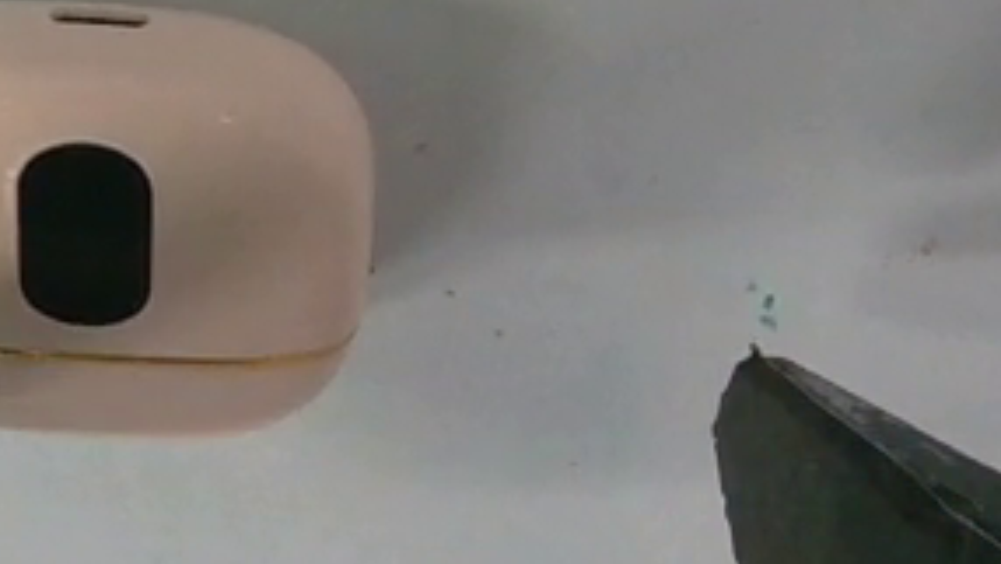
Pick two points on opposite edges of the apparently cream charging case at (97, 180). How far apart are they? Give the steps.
Actual span ≈ 4.1 cm
Edge pixels: (82, 429), (109, 9)
Apparent span = sqrt((109 - 82)^2 + (429 - 9)^2) = 421 px
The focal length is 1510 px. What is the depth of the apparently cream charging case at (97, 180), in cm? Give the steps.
Depth = focal length * actual span / apparent span = 1510 * 4.1 / 421 = 14.7 cm
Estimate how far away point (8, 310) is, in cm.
14.1
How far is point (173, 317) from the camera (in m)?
0.142
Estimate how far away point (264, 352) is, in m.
0.145
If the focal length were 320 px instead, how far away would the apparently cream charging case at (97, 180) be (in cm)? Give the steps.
Depth = focal length * actual span / apparent span = 320 * 4.1 / 421 = 3.1 cm
